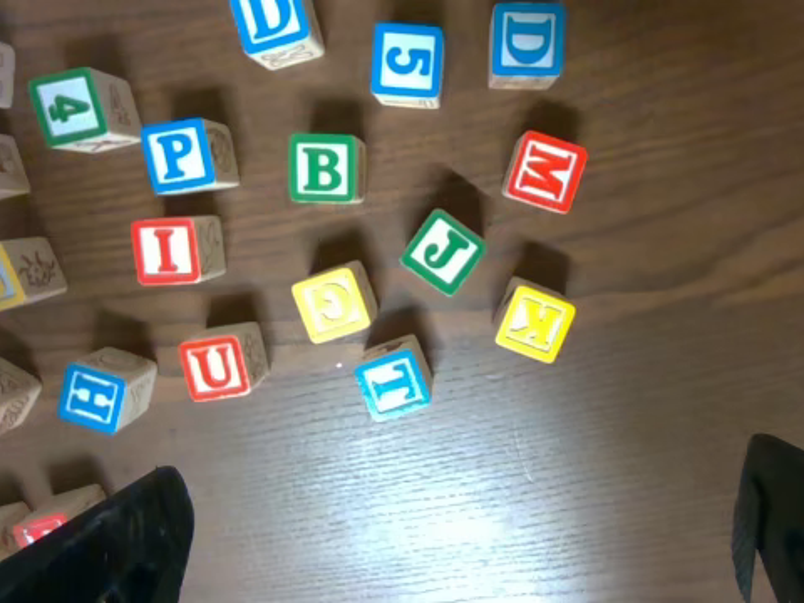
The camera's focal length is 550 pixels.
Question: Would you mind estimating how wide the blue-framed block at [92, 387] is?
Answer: 3.1 cm.

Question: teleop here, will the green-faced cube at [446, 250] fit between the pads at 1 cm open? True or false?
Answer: False.

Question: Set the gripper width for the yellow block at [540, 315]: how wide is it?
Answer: 3.0 cm.

